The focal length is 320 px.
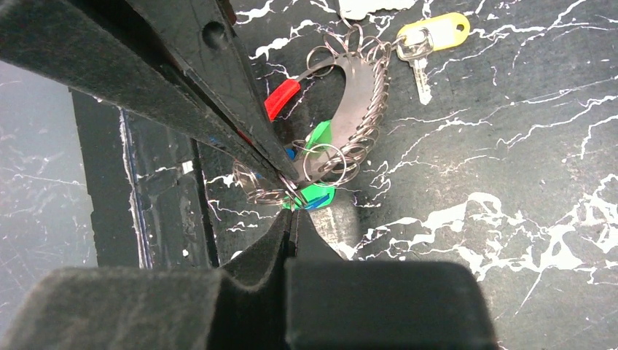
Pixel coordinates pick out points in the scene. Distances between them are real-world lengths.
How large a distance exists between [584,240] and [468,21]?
161mm

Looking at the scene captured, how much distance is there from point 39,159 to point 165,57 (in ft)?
1.05

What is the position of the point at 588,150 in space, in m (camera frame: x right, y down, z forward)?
(0.174, -0.017, 0.195)

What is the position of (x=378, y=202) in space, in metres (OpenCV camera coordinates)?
(0.050, 0.017, 0.229)

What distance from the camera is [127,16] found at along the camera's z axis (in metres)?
0.09

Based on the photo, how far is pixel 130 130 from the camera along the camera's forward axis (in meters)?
0.29

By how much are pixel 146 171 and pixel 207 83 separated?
0.701 feet

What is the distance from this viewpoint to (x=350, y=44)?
23.8 centimetres

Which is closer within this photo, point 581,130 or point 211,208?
point 581,130

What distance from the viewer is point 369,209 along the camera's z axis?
23.0cm

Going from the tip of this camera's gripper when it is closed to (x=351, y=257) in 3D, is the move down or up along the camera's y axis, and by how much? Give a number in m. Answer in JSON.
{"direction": "down", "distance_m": 0.040}

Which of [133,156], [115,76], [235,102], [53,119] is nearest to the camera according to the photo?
[115,76]

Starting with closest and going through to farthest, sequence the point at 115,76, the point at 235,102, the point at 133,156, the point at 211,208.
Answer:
the point at 115,76
the point at 235,102
the point at 211,208
the point at 133,156

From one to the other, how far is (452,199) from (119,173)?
0.29 meters

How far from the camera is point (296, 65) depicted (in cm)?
24.9

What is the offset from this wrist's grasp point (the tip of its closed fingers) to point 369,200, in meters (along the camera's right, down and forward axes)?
(0.052, -0.002, 0.081)

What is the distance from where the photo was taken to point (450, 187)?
216 mm

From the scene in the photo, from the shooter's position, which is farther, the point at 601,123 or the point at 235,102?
the point at 601,123

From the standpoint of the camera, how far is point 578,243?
0.20 metres

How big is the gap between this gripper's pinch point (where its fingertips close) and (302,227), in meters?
0.04

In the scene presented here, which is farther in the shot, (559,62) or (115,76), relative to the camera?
(559,62)

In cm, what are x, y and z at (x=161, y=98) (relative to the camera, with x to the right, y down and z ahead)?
(-4.9, -2.6, 10.3)

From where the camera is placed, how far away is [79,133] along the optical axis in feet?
1.01

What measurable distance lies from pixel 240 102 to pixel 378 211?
14.4 centimetres

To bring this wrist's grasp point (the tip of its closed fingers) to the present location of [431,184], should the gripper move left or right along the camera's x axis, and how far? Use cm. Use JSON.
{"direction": "right", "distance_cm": 9.3}

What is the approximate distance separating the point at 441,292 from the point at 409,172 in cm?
20.1

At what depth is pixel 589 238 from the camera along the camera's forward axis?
193mm
